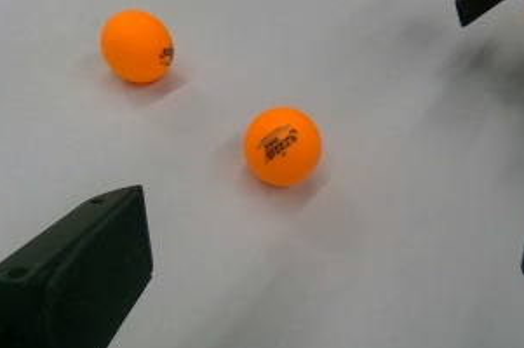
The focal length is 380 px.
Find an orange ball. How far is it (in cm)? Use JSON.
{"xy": [134, 37], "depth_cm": 20.7}
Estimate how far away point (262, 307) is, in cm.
16.7
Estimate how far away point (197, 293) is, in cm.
16.5
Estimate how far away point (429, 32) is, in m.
0.331
